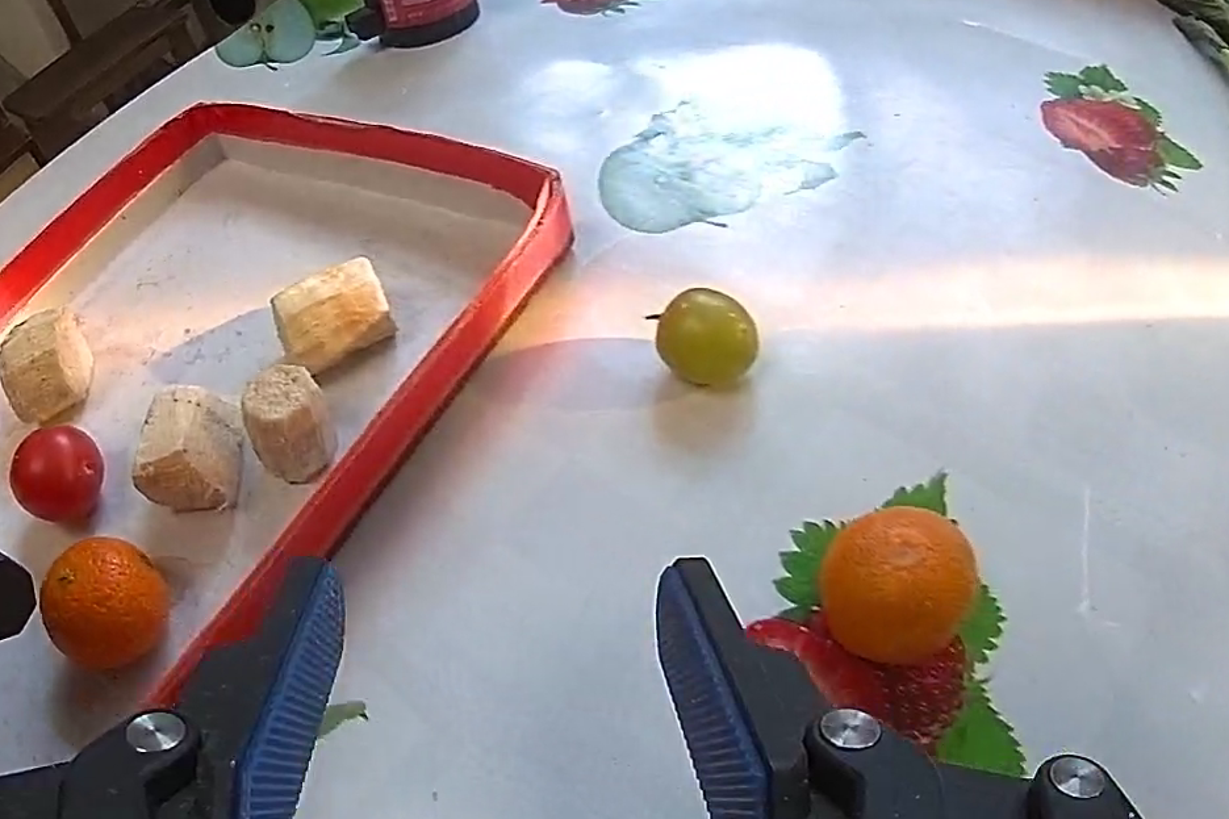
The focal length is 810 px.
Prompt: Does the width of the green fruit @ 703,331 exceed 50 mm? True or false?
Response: False

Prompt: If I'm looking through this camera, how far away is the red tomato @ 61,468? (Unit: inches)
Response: 8.7 in

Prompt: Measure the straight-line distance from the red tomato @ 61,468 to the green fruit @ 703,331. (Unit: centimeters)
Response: 19.2 cm

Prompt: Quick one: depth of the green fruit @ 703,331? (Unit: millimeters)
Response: 209 mm

